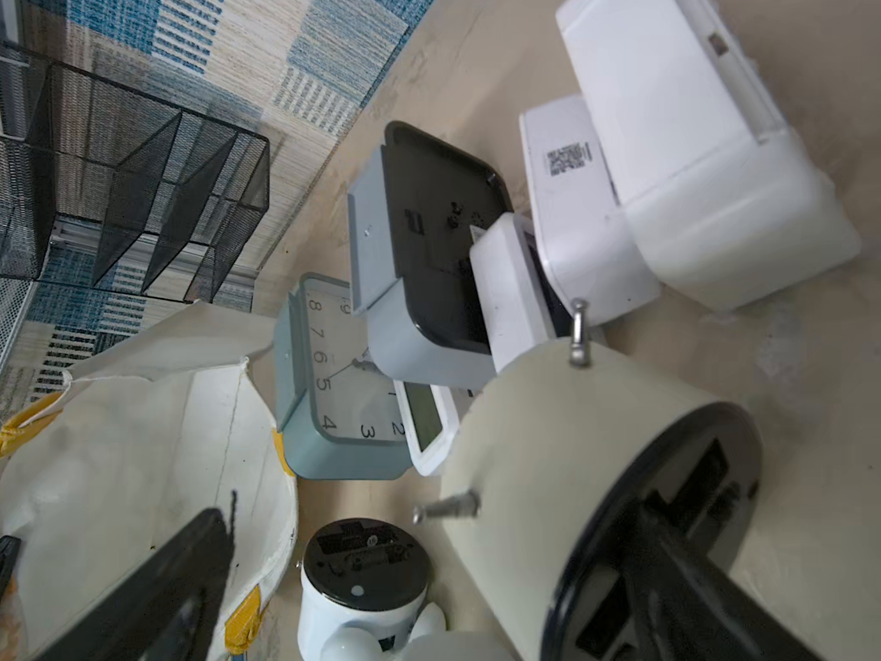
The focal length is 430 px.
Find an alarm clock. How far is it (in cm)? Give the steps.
Position in the image: (337, 401)
Endpoints: (317, 274), (350, 479)
Size in pixels = √((350 - 317)² + (479 - 274)²) = 208 px
True size ≈ 15.0 cm
Distance = focal length × true size / size in pixels = 430 × 15.0 / 208 = 31.0 cm
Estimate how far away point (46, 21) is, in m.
0.507
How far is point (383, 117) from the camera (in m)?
0.529
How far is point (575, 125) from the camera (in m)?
0.193
